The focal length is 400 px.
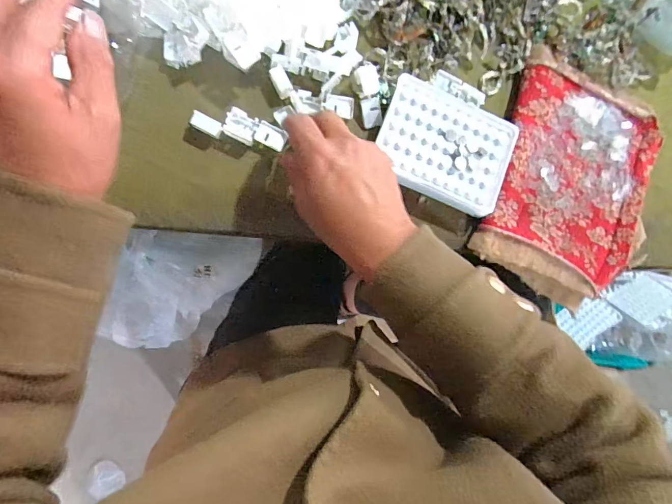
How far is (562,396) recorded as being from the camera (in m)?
0.25

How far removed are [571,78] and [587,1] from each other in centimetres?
10.5

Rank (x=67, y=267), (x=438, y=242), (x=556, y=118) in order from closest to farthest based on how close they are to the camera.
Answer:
(x=67, y=267), (x=438, y=242), (x=556, y=118)

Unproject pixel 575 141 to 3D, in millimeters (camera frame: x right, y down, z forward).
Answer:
(250, -116, 416)

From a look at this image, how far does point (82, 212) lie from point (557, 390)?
0.31m

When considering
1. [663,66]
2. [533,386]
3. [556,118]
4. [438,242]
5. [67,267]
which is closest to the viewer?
[67,267]

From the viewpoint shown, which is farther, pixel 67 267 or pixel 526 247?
pixel 526 247

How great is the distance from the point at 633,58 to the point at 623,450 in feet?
1.38

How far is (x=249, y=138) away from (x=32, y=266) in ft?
0.68

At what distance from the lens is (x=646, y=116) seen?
0.42 meters

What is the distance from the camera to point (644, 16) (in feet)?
1.41

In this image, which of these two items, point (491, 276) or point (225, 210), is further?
point (225, 210)

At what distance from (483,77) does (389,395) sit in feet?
1.10

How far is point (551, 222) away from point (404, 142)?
174 mm

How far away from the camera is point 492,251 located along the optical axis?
383mm

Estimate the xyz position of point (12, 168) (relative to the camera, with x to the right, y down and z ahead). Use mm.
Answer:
(-165, -43, 203)

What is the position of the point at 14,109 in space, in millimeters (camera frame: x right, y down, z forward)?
(-157, -69, 194)

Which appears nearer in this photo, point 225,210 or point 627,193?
point 225,210

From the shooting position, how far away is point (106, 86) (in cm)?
22.7

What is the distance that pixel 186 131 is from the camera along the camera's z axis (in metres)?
0.36

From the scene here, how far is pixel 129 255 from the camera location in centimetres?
70.0

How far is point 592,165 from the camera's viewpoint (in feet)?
1.37

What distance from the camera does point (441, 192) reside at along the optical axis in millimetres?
380
